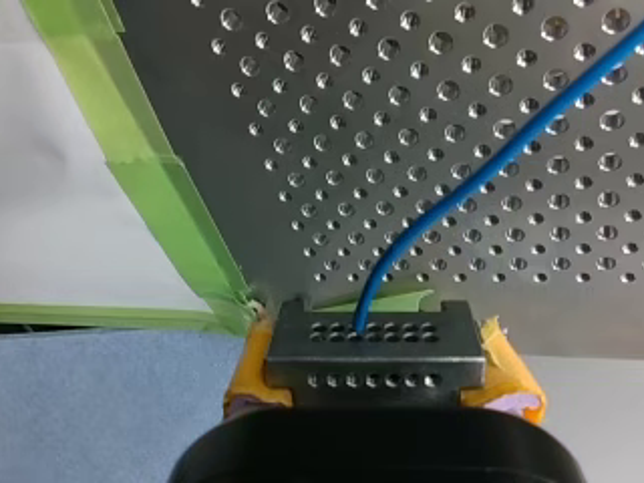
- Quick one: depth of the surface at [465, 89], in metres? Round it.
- Roughly 0.24 m.
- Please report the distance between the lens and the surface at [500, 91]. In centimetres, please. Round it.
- Roughly 24 cm.
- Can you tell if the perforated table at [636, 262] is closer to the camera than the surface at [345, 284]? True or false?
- True.
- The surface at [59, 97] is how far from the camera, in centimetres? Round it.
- Roughly 31 cm.
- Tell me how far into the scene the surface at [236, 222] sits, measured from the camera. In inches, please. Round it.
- Roughly 13 in.
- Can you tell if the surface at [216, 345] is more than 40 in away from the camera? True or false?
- False.
